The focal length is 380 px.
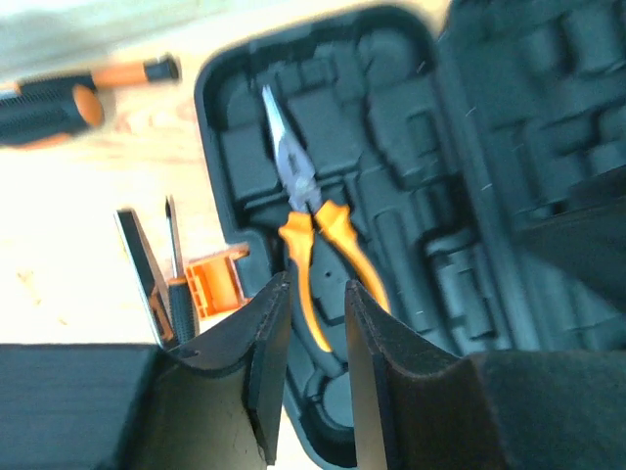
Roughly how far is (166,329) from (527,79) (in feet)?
0.871

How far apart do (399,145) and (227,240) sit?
4.40 inches

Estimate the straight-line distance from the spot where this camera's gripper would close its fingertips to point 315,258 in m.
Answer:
0.072

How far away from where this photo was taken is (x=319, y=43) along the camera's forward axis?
9.07 inches

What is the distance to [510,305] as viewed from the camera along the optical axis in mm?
225

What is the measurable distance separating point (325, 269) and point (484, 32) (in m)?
0.174

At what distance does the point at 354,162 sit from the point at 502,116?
0.300 ft

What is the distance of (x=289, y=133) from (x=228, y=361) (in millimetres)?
167

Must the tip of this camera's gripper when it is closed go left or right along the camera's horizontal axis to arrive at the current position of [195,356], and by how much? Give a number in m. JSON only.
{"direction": "left", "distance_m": 0.022}

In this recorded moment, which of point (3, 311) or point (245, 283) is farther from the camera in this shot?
point (3, 311)

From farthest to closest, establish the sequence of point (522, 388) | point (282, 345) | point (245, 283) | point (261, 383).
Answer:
1. point (245, 283)
2. point (282, 345)
3. point (261, 383)
4. point (522, 388)

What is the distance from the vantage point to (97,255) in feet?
0.779

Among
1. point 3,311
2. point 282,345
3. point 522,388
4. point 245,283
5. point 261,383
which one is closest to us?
point 522,388

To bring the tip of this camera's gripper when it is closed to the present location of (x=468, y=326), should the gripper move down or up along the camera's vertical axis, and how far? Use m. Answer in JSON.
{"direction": "down", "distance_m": 0.035}

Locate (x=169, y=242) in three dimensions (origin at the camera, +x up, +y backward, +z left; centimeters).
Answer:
(-0.2, -23.9, 9.4)

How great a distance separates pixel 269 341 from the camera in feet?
0.293

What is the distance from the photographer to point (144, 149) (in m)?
0.239

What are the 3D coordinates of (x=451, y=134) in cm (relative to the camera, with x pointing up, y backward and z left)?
(6.1, -22.2, -7.7)

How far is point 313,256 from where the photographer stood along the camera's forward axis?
221 millimetres

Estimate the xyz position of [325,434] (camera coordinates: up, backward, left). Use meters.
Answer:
(-0.117, -0.226, -0.004)

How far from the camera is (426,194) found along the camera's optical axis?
236 mm

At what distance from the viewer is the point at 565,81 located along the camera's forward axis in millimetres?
235

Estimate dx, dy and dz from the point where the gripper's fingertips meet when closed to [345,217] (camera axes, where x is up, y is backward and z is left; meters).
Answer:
(0.030, -0.068, -0.016)

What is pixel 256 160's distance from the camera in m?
0.215

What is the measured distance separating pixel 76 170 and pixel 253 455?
22.8 cm

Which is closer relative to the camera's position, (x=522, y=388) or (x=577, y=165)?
(x=522, y=388)
